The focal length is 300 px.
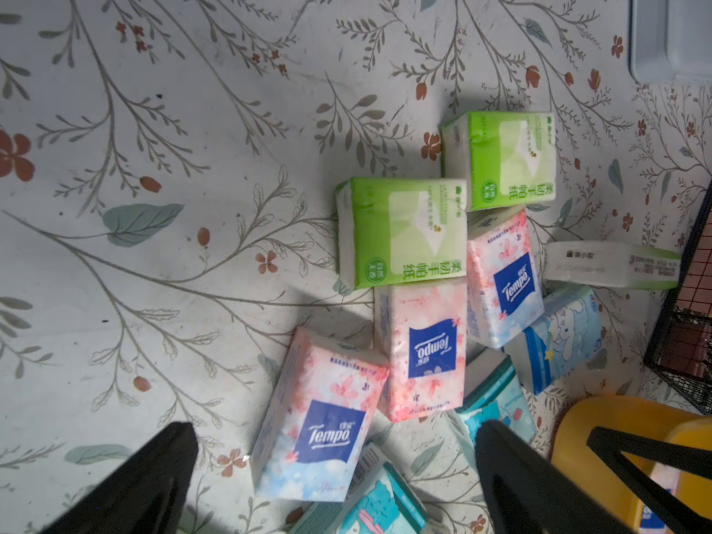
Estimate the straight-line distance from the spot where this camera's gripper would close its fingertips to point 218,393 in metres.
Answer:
0.086

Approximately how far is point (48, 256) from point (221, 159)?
82 mm

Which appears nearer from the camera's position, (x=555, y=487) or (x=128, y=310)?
(x=555, y=487)

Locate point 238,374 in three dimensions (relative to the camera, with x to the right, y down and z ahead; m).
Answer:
(-0.063, 0.053, 0.155)

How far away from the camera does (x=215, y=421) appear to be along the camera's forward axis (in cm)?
15.1

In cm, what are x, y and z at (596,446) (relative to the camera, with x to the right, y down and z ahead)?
(16.6, 11.6, 22.3)

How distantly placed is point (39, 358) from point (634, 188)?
45.2 centimetres

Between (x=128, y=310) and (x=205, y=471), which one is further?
(x=205, y=471)

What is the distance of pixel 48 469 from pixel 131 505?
10.8cm

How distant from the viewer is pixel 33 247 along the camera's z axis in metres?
0.112

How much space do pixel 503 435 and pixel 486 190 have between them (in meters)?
0.133

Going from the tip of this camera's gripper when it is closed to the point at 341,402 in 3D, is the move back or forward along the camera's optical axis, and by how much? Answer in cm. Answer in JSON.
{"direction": "forward", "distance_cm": 5.4}

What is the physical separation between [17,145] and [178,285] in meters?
0.078

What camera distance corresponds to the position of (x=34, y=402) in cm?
11.7

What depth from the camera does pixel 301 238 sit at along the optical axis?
163 mm

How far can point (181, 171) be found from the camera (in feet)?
0.440

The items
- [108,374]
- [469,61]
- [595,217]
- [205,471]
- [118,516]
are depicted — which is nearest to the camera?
[118,516]

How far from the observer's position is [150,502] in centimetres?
7.1

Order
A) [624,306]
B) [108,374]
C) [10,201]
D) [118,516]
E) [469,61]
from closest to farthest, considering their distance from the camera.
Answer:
1. [118,516]
2. [10,201]
3. [108,374]
4. [469,61]
5. [624,306]

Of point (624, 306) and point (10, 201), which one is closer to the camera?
point (10, 201)

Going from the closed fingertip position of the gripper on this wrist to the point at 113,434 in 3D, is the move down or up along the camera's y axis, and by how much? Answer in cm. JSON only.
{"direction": "down", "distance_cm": 2.3}

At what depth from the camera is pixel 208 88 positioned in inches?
5.36

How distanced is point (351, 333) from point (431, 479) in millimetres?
129

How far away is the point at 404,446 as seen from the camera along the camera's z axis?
21.0cm

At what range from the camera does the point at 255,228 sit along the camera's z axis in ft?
0.498

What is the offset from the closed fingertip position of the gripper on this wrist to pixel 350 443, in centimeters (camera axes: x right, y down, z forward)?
(0.5, 3.5, 6.0)

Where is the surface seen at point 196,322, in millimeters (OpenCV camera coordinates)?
(-80, 26, 143)
